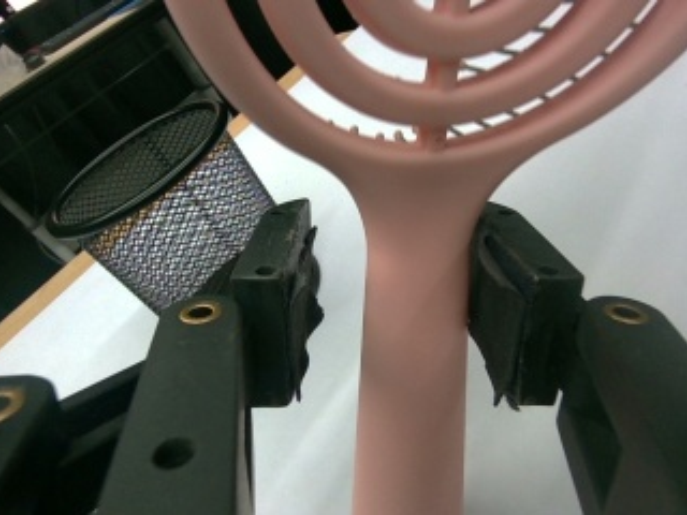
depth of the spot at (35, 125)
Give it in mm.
~1571 millimetres

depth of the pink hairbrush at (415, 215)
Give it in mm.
~88 millimetres

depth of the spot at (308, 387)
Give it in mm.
~205 millimetres

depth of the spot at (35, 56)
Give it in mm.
~1150 millimetres

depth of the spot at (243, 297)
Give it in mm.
~80 millimetres

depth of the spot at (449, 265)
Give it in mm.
~93 millimetres

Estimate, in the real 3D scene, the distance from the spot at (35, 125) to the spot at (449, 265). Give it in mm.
~1863 millimetres

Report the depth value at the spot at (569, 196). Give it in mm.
~217 millimetres

